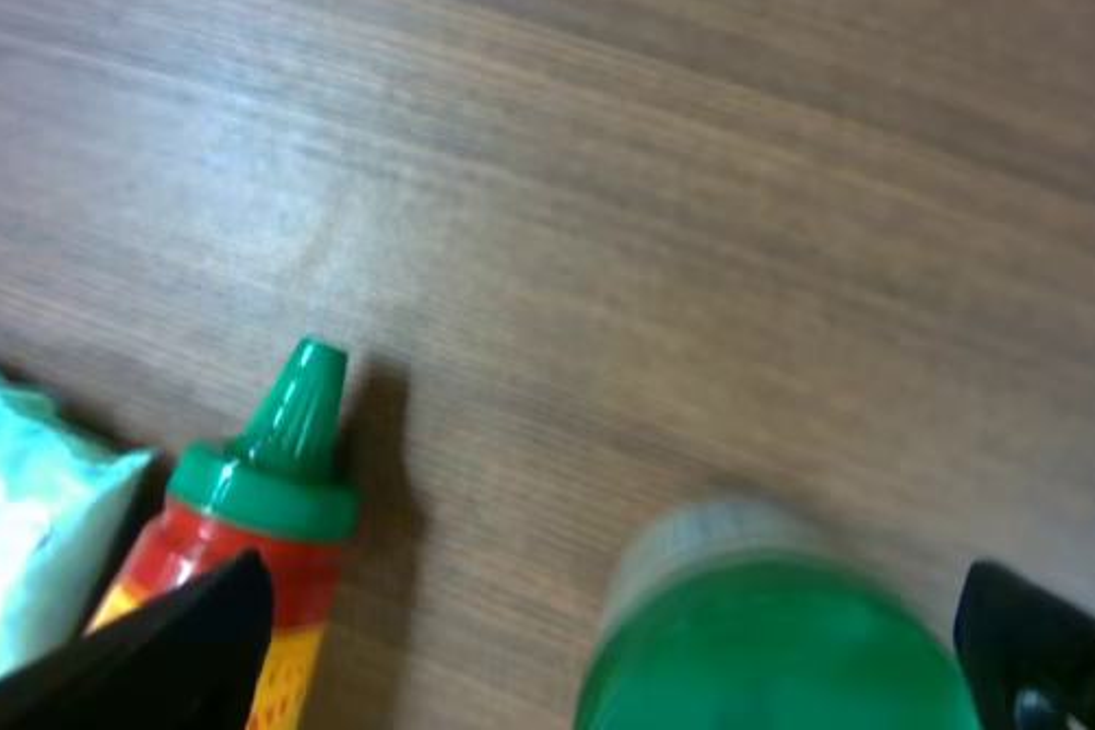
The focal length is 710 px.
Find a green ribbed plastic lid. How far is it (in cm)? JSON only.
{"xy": [258, 479], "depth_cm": 15.4}
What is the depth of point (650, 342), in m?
0.188
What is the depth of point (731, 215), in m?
0.189
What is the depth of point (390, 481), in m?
0.190
